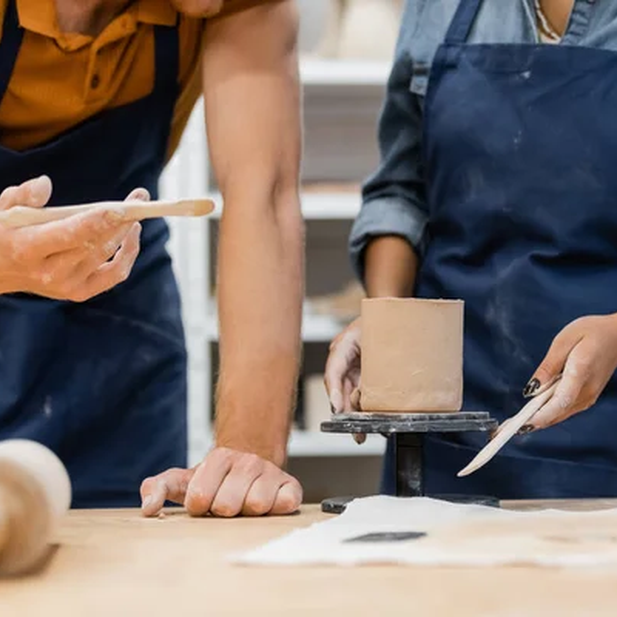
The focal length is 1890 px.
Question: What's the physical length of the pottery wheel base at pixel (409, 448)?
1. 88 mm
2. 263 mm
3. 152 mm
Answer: 3.

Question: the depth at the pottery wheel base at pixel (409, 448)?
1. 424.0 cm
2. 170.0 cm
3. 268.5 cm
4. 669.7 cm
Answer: 2.

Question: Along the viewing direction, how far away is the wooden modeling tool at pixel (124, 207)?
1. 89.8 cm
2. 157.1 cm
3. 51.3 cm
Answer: 2.

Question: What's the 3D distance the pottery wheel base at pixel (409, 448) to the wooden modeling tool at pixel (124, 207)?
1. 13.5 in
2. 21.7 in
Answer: 1.

